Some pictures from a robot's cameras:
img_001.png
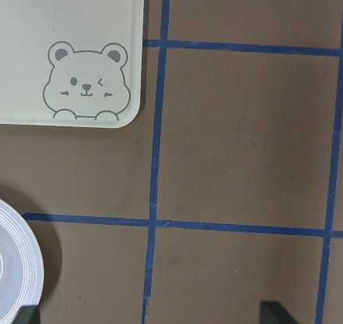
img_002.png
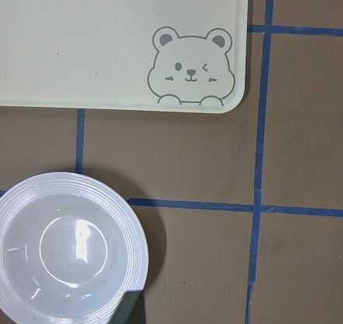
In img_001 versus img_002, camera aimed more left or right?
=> right
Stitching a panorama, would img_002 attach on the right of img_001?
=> no
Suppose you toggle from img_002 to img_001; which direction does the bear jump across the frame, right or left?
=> left
